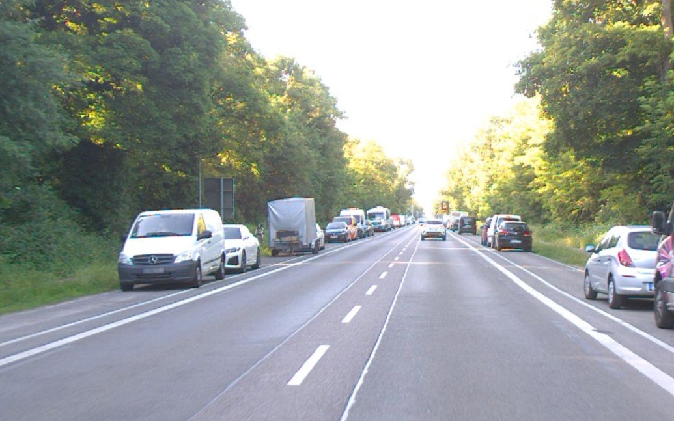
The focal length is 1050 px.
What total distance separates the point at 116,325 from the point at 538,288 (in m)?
11.4

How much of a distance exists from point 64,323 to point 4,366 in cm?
558

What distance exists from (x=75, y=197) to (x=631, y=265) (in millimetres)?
31836

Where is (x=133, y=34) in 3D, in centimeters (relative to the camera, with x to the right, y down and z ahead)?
(-769, -640, 4128)

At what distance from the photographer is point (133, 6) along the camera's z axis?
41.4 metres

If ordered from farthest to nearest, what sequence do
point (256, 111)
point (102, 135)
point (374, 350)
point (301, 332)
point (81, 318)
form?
point (256, 111), point (102, 135), point (81, 318), point (301, 332), point (374, 350)

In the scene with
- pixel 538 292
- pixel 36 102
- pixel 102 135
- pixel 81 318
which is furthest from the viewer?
pixel 102 135

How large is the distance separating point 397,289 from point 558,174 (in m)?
50.6

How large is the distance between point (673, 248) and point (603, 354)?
11.2ft

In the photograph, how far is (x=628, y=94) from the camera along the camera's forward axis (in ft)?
143

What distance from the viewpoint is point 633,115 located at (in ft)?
151

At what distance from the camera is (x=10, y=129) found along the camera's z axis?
31891 millimetres

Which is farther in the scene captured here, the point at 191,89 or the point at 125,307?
the point at 191,89

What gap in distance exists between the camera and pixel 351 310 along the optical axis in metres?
17.9

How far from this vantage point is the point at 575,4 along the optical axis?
49.7 meters

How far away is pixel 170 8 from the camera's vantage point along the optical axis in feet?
139

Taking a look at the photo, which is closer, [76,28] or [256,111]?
[76,28]

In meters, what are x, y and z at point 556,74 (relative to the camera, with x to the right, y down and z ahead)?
(9.75, -5.80, 46.15)

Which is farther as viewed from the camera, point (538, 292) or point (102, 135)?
point (102, 135)

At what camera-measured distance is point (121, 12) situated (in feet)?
136

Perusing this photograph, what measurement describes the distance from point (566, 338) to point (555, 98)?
34069 mm

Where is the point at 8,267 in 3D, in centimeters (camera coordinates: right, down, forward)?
(-943, 157, 3165)

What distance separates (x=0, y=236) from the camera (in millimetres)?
32129
